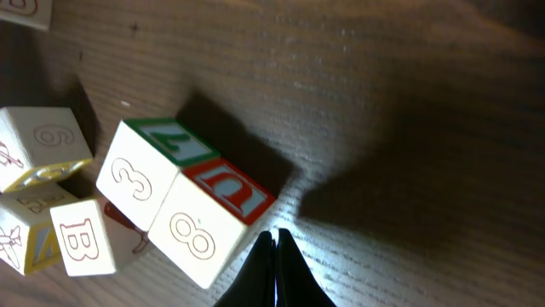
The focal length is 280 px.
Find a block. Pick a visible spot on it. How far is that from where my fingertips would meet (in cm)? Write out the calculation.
Where the fingertips would meet: at (269, 254), depth: about 9.5 cm
Block: at (44, 149), depth: about 12.6 cm
Ahead = object depth - fingertip depth = 12.6 - 9.5 = 3.1 cm
Right of the fingertips: about -10.4 cm
Down from the fingertips: about -3.6 cm
Distance = sqrt(ahead^2 + right^2 + down^2) = sqrt(3.1^2 + (-10.4)^2 + (-3.6)^2) = 11.4 cm
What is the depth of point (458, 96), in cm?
8.6
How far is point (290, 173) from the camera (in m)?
0.108
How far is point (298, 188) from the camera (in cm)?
10.8
